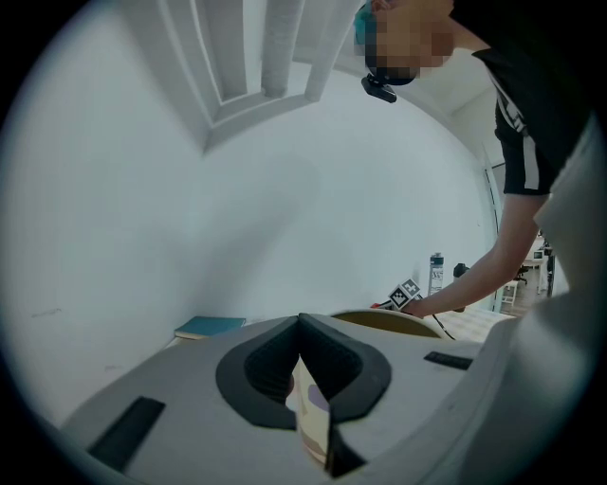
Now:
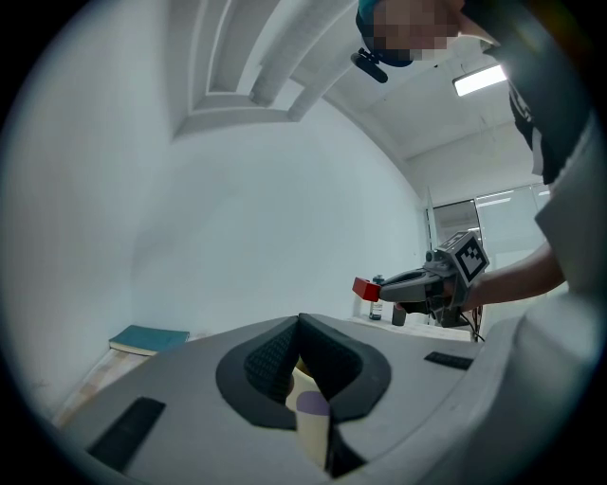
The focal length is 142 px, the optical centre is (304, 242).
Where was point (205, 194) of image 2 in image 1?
[245, 195]
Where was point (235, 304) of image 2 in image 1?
[286, 291]
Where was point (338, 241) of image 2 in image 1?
[386, 218]
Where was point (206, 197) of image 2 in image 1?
[246, 198]
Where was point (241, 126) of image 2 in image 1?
[262, 123]
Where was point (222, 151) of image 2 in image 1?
[251, 152]
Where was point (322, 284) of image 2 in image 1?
[373, 267]
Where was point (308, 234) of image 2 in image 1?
[352, 215]
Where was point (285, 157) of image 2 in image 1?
[313, 141]
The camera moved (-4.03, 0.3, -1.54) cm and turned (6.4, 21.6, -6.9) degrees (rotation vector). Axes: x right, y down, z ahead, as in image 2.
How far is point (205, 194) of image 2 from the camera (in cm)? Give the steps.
Same point in image 1: (245, 195)
Lens distortion: too large to triangulate
Depth: about 45.8 cm
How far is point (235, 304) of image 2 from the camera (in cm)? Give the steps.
Same point in image 1: (286, 291)
Lens distortion: too large to triangulate
Depth: about 47.7 cm
